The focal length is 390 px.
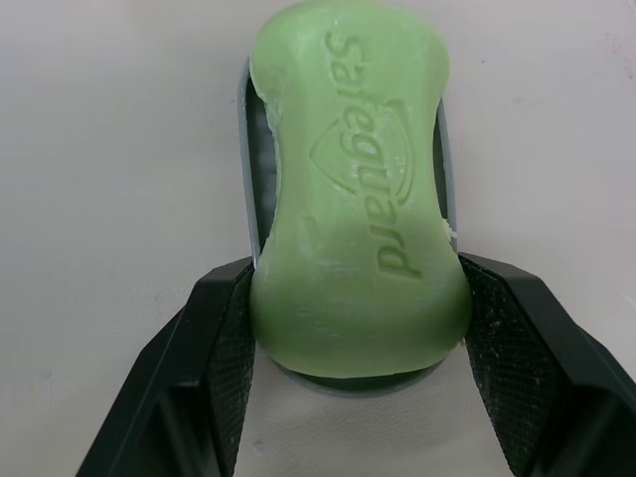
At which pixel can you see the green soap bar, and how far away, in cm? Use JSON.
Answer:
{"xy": [352, 179], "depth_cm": 8.0}

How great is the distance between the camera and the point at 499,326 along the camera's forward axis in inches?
2.91

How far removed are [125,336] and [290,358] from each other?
0.152 feet

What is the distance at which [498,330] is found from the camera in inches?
2.93

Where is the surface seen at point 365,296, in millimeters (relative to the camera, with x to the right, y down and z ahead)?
(9, 11, 78)

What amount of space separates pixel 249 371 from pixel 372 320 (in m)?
0.03

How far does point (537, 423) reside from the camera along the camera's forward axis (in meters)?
0.06

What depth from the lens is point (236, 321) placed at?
7.5 centimetres

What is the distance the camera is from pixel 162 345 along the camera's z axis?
65mm

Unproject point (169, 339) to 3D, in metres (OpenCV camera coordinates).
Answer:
(-0.025, 0.017, 0.065)

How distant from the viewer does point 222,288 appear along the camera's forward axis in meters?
0.08

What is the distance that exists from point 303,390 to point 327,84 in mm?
71

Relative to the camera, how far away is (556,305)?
0.221 feet

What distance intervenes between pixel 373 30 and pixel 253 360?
7.9cm

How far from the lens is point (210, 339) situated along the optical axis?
6.4cm
